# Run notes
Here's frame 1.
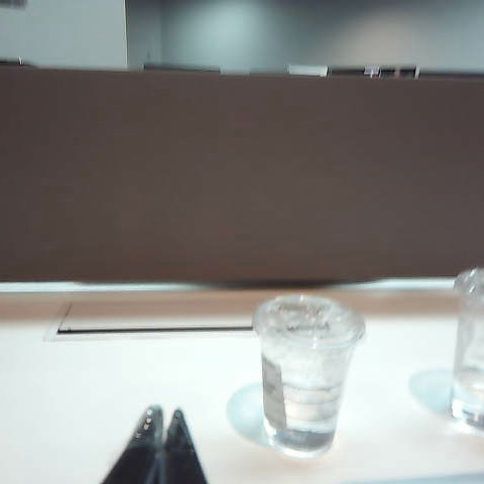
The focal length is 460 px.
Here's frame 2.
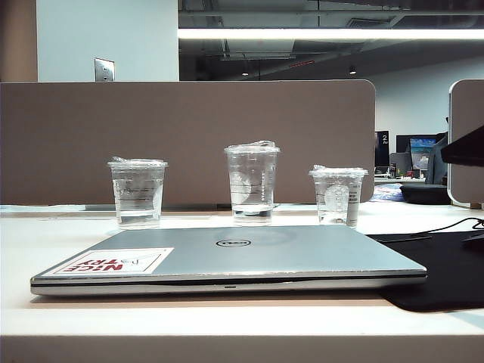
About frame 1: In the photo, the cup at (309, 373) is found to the right of the gripper.
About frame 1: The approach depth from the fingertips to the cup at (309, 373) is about 8.6 inches.
